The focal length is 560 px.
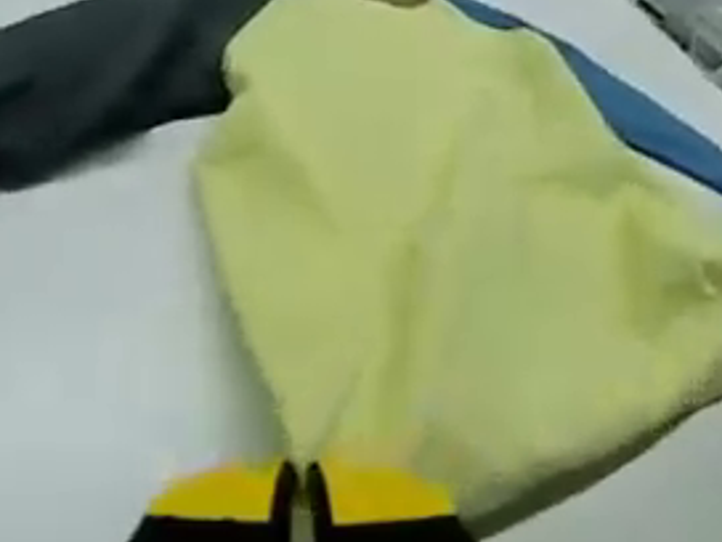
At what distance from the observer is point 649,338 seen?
252 millimetres

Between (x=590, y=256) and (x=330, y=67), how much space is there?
17.9 centimetres

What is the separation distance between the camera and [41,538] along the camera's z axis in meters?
0.128

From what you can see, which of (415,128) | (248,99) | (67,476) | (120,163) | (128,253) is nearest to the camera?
(67,476)

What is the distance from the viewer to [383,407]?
0.163 metres

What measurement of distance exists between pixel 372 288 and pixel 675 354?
171 millimetres

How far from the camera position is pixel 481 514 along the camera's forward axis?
0.172 meters

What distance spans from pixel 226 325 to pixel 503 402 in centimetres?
10.1

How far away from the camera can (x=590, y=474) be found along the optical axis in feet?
0.667

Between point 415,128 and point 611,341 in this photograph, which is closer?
point 611,341

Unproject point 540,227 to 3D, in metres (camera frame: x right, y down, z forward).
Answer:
(0.090, -0.021, 0.269)

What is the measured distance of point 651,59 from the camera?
616 mm

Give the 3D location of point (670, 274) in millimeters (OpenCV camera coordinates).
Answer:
(176, 5, 283)

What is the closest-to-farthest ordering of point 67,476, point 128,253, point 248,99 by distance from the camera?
1. point 67,476
2. point 128,253
3. point 248,99

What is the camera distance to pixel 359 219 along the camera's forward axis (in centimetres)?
21.8

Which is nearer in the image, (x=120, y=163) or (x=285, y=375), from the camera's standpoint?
(x=285, y=375)

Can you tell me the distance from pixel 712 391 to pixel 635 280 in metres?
0.080

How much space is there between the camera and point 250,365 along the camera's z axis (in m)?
0.188

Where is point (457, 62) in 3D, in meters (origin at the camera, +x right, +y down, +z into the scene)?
(0.070, -0.143, 0.368)

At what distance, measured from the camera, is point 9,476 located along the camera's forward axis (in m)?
0.134

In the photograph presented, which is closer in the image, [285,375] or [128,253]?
[285,375]

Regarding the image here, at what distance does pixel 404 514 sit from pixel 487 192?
0.193m

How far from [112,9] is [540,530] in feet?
1.128
